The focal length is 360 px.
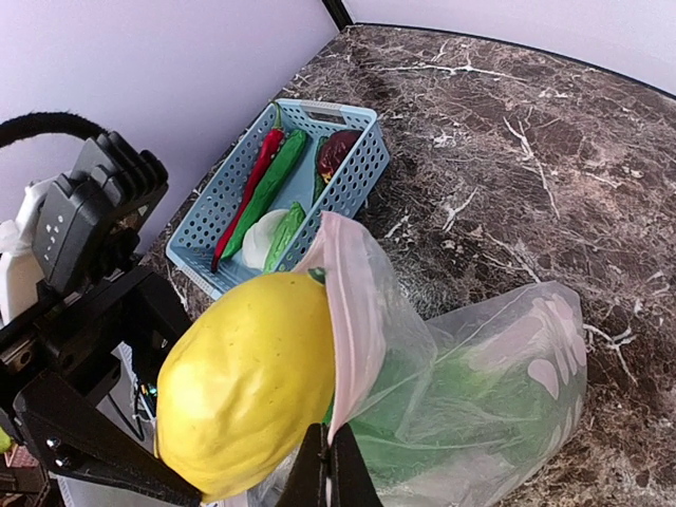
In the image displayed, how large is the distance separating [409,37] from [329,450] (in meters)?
0.72

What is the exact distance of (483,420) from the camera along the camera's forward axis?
0.793 ft

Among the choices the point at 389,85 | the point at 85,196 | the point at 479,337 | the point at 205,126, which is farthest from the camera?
the point at 205,126

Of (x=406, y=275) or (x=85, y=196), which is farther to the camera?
(x=406, y=275)

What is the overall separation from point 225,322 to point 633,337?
0.37 meters

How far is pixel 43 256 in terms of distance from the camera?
0.09 metres

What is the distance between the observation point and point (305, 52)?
29.38 inches

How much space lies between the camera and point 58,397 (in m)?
0.10

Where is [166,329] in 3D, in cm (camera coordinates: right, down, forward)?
(-7.8, 3.6, 16.0)

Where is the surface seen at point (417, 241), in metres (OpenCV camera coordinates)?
(0.104, -0.015, 0.415)

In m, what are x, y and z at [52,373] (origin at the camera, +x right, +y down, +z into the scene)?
(-0.101, 0.043, 0.101)

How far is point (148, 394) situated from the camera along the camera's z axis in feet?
1.64

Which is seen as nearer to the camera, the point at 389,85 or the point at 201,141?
the point at 389,85

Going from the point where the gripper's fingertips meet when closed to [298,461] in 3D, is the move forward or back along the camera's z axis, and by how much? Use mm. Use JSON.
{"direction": "back", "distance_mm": 21}

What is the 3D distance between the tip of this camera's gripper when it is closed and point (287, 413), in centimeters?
1.5

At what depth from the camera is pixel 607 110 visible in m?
0.36

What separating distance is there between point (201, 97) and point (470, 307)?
2.018ft

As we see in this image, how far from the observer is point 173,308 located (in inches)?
6.47

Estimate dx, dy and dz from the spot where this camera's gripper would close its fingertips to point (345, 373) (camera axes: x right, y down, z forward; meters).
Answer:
(0.004, -0.020, 0.000)

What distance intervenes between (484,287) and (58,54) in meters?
0.72

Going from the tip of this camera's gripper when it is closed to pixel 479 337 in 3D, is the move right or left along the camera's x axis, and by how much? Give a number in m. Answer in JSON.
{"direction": "right", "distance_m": 0.133}

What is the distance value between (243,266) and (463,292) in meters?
0.31

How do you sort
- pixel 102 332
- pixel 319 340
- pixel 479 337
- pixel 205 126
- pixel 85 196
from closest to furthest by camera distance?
pixel 85 196, pixel 319 340, pixel 102 332, pixel 479 337, pixel 205 126

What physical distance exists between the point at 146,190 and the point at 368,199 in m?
0.40

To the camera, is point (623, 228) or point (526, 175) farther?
point (526, 175)

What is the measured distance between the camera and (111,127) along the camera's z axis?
0.55 meters

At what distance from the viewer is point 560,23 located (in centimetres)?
39.6
